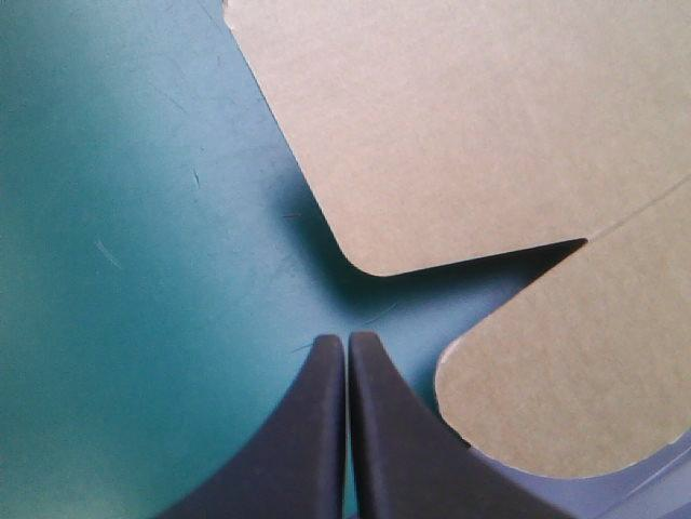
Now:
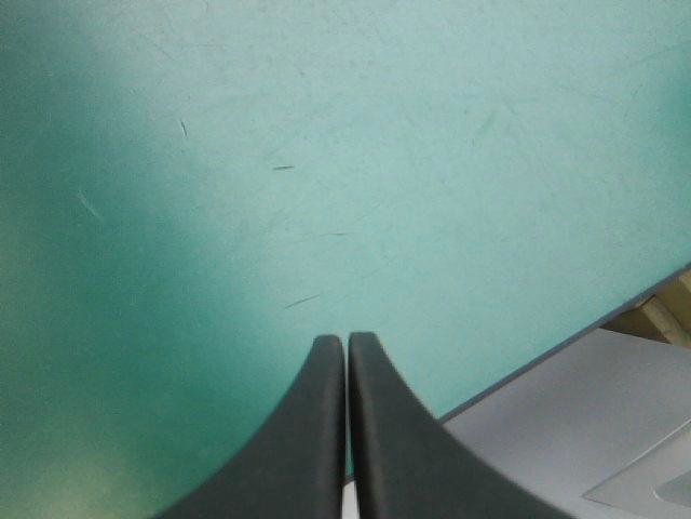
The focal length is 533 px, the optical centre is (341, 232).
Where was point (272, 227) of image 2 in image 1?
[280, 274]
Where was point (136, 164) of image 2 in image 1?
[152, 214]
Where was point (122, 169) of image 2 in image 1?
[138, 218]
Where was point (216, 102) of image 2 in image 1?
[227, 153]
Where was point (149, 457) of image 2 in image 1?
[164, 498]
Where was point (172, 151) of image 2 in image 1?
[185, 201]
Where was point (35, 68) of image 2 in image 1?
[56, 121]
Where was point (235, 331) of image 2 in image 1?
[245, 375]
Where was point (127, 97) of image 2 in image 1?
[144, 149]
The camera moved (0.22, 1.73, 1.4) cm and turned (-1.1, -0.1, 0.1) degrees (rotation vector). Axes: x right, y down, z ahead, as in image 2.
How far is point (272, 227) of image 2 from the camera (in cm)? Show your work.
Match in image 1: (280, 274)
Lens distortion: small
Without the rotation = (280, 274) rotated by (1.1, 0.1, -0.1) degrees = (281, 264)
Shift in y = 264 - 227 = 37 px
Pixels from centre = 264 - 232 = 32 px
Depth = (focal length * move down - pixels from centre * move ahead) / shift = (533 * 1.73 - 32 * 1.4) / 37 = (922.09 - 44.8) / 37 = 877.29 / 37 = 23.7 cm
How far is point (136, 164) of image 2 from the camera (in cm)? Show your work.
Match in image 1: (152, 214)
Lens distortion: small
Without the rotation = (152, 214) rotated by (1.1, 0.1, -0.1) degrees = (153, 204)
Shift in y = 204 - 164 = 40 px
Pixels from centre = 204 - 232 = -28 px
Depth = (focal length * move down - pixels from centre * move ahead) / shift = (533 * 1.73 - (-28) * 1.4) / 40 = (922.09 - (-39.2)) / 40 = 961.29 / 40 = 24.0 cm
